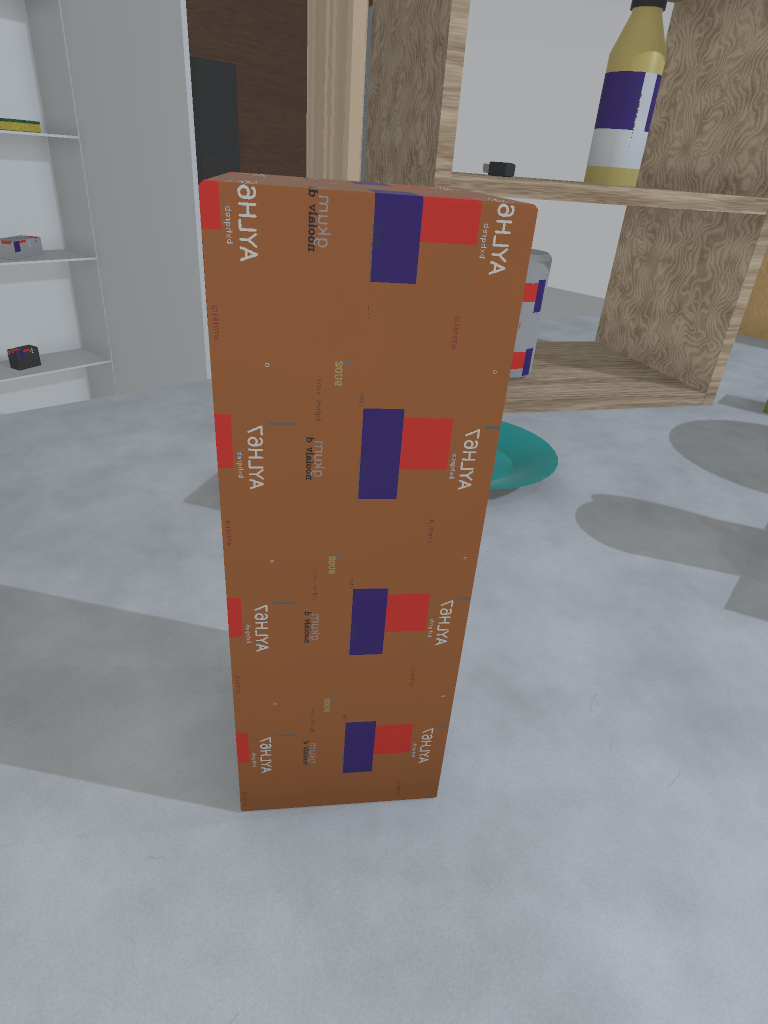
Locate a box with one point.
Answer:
(353, 465)

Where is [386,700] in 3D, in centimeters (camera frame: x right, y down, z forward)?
(0.1, 6.1, 20.0)

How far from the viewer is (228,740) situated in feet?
0.805

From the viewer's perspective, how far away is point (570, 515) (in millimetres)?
428

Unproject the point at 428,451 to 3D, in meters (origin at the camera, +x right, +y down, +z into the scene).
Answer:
(0.011, -0.015, 0.158)

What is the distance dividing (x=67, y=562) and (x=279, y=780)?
0.198 metres

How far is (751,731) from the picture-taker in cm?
26.8

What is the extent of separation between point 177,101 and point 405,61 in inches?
42.65

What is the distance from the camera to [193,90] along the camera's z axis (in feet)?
9.487

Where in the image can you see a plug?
(499,169)

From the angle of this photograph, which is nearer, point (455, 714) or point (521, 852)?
point (521, 852)

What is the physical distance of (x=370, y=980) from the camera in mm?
177

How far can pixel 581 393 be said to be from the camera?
2.053 ft

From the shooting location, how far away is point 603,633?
31.9 cm

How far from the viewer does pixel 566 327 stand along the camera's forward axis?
3.138 ft

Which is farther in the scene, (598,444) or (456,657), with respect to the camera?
(598,444)

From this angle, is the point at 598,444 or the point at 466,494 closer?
the point at 466,494

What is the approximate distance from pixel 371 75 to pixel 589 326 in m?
0.517

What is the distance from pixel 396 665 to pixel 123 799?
0.113 m
